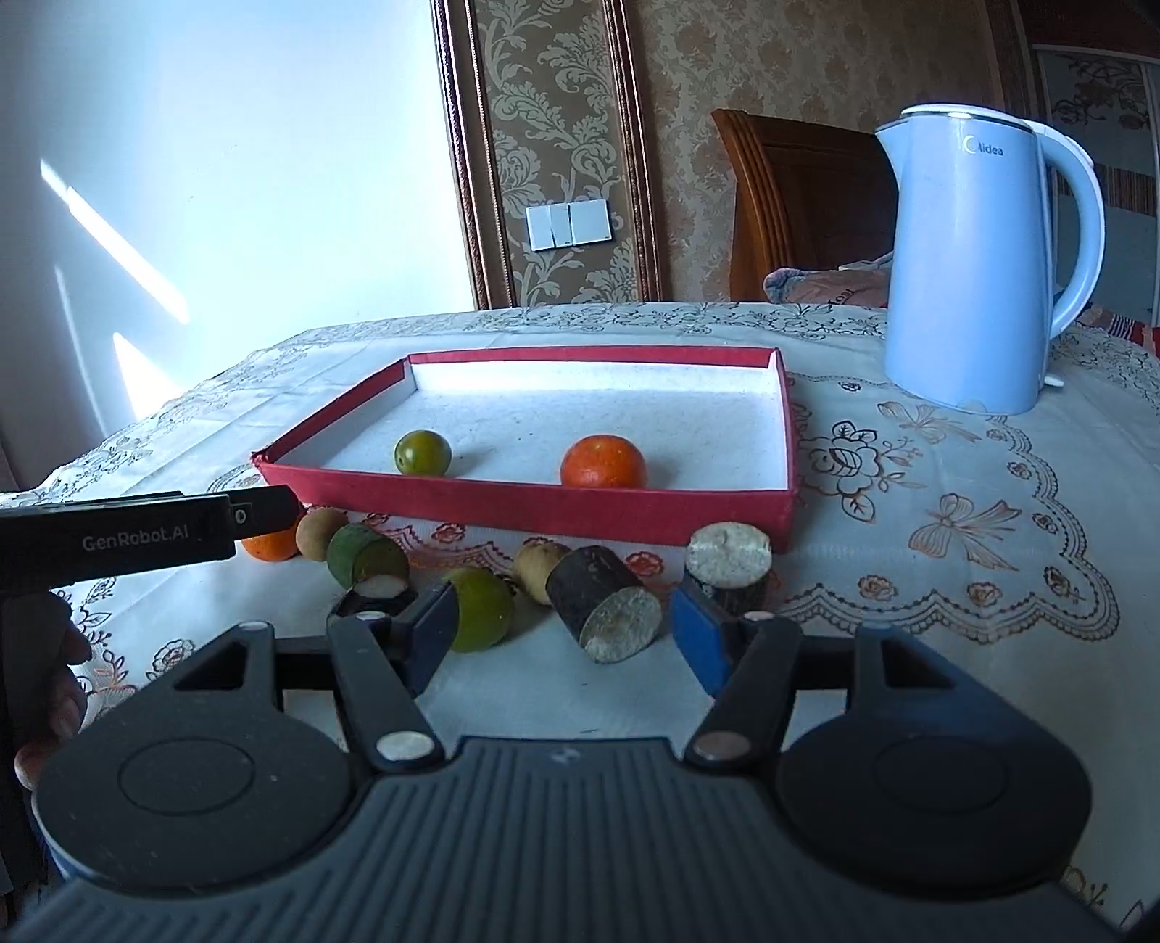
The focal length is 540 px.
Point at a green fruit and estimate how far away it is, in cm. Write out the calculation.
Pixel: (420, 453)
Edge pixels: (394, 453), (451, 453)
Size in pixels = 451 - 394 = 57 px
Real size ≈ 3.4 cm
Distance from the camera = focal length × real size / size in pixels = 540 × 3.4 / 57 = 32.2 cm
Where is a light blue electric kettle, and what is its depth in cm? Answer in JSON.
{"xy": [972, 319], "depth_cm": 30.2}
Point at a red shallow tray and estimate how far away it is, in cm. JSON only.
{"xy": [707, 414], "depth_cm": 35.6}
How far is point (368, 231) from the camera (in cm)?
94.4
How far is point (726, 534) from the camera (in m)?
0.200
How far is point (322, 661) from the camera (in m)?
0.080
